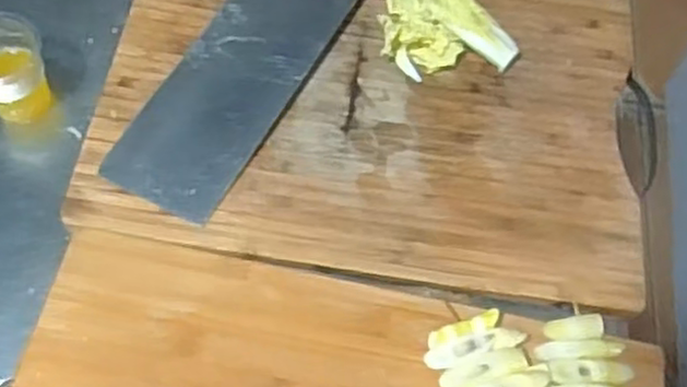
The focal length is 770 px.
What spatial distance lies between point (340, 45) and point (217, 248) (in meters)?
0.197

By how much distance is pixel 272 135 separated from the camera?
564mm

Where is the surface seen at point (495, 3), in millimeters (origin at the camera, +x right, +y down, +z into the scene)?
(124, -155, 626)

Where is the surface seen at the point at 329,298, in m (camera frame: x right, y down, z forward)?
(-0.009, 0.069, 0.504)

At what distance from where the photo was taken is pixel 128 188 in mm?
533

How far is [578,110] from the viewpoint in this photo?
59.0 centimetres

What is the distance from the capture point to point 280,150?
55.8 cm

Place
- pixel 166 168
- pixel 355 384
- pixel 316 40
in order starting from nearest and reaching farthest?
1. pixel 355 384
2. pixel 166 168
3. pixel 316 40

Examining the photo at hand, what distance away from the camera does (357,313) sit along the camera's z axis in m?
0.502

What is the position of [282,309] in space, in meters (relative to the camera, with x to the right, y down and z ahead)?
(-0.039, 0.075, 0.497)

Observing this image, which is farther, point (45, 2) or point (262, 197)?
point (45, 2)

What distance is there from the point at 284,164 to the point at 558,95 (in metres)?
0.221

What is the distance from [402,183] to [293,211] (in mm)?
82

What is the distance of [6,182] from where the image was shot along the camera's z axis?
0.563m

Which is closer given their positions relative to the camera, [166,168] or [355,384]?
[355,384]

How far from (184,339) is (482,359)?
0.605 feet

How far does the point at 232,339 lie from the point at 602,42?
0.379 metres

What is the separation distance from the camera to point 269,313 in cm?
49.5

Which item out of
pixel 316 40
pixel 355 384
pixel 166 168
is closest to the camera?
pixel 355 384

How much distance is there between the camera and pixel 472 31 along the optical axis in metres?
0.592

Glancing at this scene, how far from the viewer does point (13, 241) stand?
537mm

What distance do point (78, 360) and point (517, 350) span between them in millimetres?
269

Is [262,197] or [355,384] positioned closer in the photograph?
[355,384]
